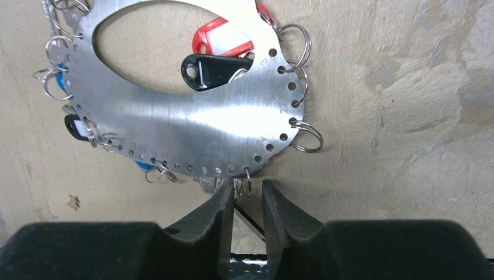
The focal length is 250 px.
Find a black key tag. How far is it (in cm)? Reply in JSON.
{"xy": [212, 69], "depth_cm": 14.1}
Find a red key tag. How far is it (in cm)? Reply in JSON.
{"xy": [224, 36], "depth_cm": 13.9}
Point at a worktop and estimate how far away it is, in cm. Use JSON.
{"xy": [408, 117], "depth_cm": 12.4}
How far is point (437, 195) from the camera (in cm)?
12.9
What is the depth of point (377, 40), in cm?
11.9
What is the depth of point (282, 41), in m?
0.13
